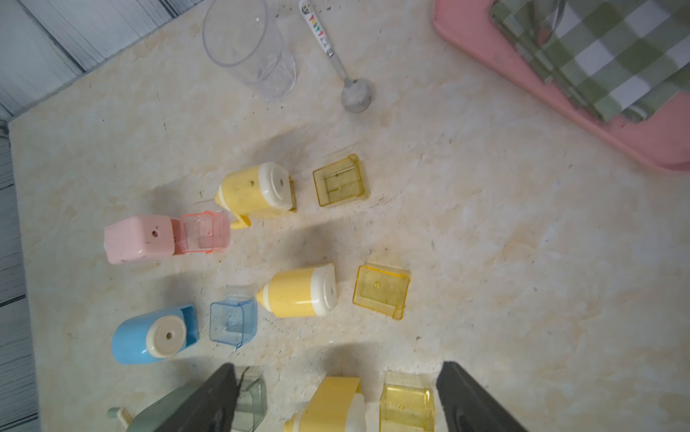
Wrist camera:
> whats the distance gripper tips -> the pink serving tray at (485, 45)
The pink serving tray at (485, 45) is 0.344 meters away.
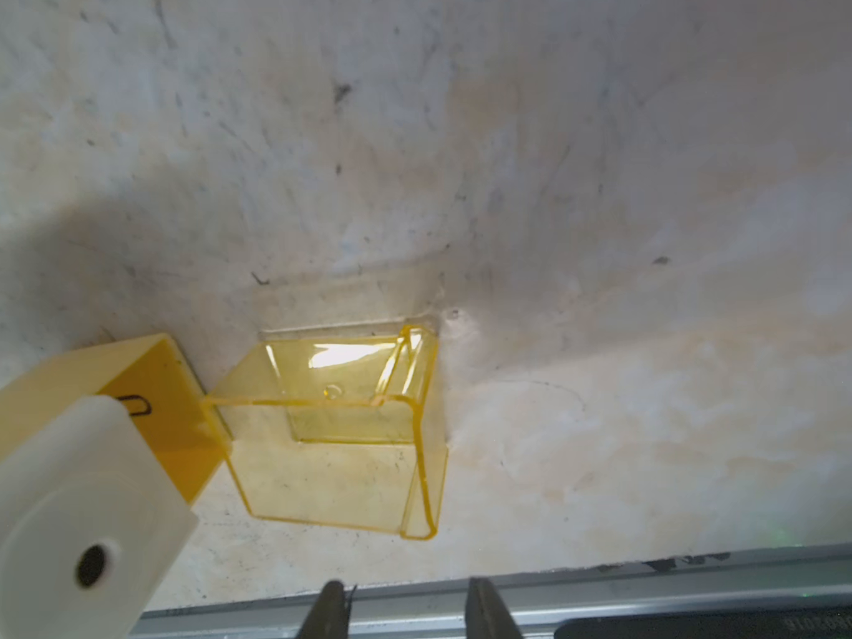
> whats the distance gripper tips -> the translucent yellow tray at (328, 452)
The translucent yellow tray at (328, 452) is 0.062 meters away.
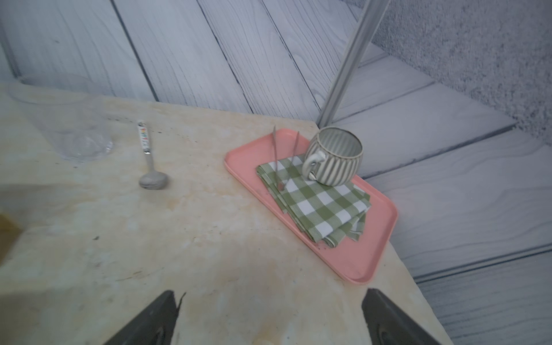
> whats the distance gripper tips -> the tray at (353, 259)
The tray at (353, 259) is 0.228 meters away.
